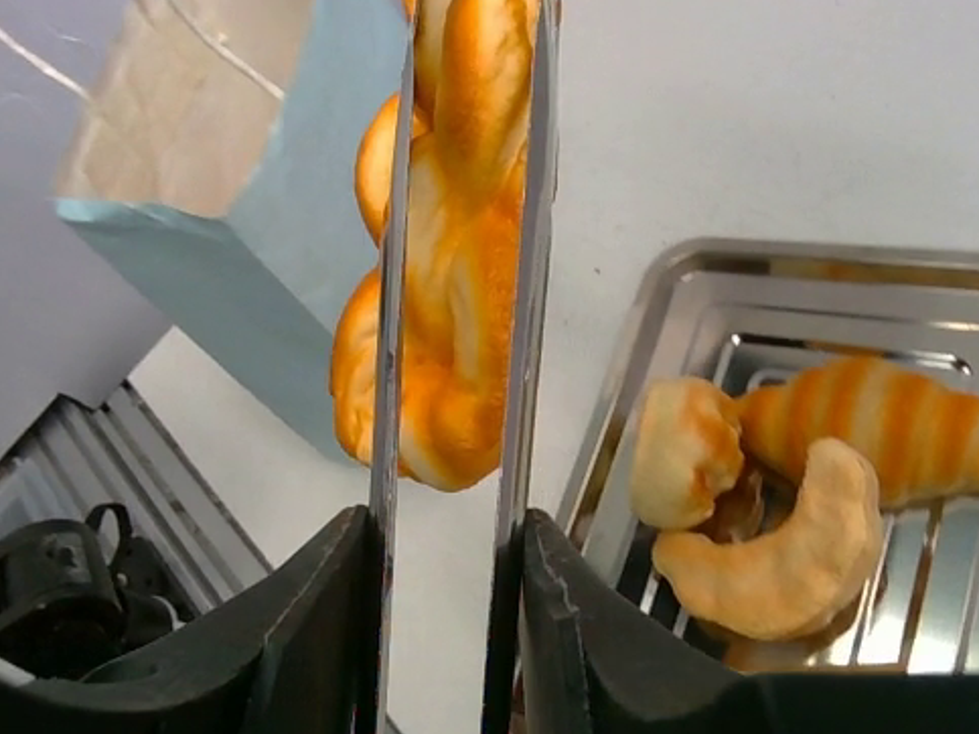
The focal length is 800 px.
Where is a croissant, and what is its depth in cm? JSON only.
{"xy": [935, 443], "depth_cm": 37.5}
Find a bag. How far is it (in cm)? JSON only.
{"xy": [205, 173], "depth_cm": 47.1}
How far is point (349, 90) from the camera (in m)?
0.370
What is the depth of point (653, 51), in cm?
62.3
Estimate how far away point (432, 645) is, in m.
0.489
